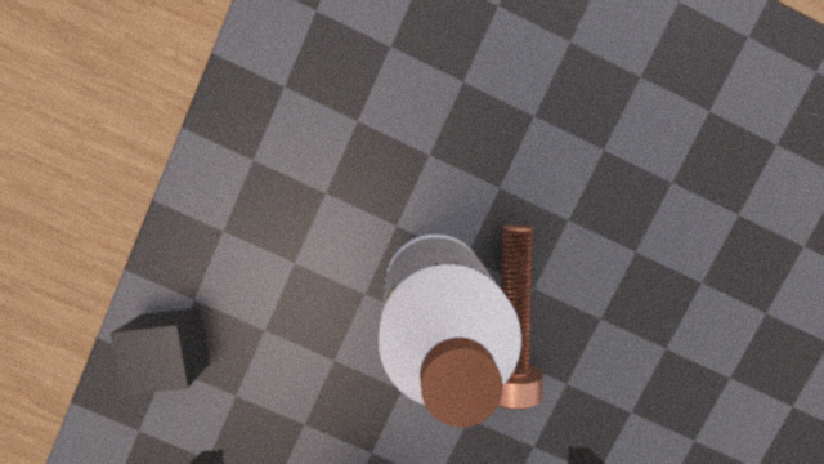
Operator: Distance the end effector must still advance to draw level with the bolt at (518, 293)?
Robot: 22.1 cm
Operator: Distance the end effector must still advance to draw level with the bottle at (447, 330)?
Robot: 10.4 cm
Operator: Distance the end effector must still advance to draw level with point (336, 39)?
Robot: 25.2 cm
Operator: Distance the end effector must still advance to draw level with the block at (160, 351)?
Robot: 20.9 cm
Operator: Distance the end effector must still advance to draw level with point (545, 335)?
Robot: 24.7 cm
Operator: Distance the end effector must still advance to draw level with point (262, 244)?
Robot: 25.0 cm
